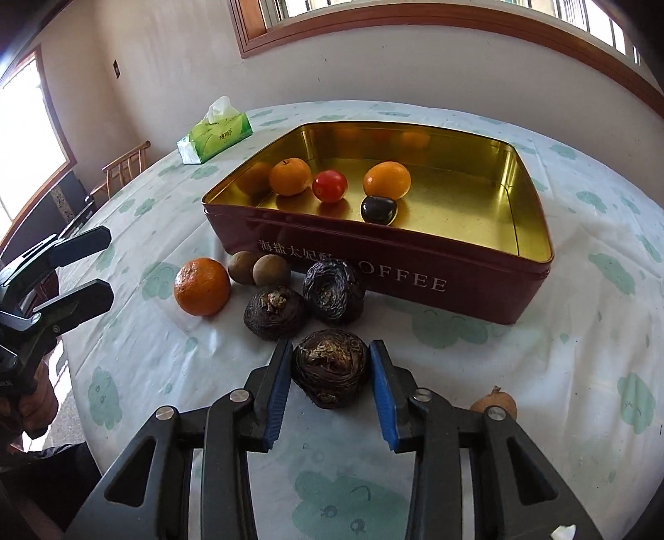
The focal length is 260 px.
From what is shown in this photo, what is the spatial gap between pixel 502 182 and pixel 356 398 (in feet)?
0.805

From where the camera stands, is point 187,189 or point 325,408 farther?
point 187,189

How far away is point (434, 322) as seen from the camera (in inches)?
5.35

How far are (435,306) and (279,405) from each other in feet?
0.337

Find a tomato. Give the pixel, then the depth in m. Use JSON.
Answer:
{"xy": [330, 186], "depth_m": 0.208}

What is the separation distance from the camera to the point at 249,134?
44.6cm

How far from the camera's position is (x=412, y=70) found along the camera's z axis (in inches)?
17.93

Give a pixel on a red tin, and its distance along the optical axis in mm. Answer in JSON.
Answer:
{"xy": [415, 287], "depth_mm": 137}

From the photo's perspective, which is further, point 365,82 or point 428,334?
point 365,82

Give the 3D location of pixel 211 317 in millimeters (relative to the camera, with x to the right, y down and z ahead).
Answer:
(-83, 25, 163)

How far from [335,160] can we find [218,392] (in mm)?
269

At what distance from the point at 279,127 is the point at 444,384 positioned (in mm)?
532

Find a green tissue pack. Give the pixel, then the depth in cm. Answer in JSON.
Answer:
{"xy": [216, 135], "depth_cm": 38.5}

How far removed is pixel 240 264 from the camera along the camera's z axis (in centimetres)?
16.2

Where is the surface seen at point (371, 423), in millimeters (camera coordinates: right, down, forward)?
(19, 67, 108)

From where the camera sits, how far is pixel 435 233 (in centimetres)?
18.1

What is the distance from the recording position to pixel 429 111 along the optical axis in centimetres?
40.4

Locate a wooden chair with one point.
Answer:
[125, 166]

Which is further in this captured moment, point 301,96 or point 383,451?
point 301,96

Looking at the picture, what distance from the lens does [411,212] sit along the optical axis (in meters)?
0.200

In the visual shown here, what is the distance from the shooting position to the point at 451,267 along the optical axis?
0.114 m
